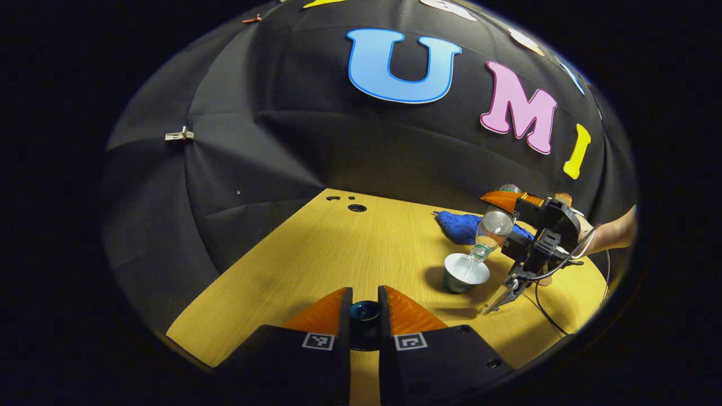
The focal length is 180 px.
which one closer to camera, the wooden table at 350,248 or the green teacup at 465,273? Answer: The nearer one is the green teacup.
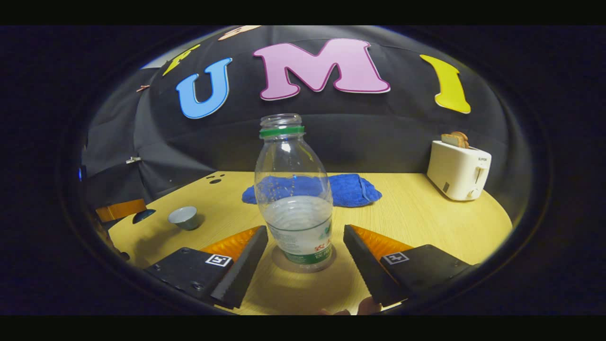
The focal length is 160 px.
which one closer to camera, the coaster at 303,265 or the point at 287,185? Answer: The nearer one is the point at 287,185.
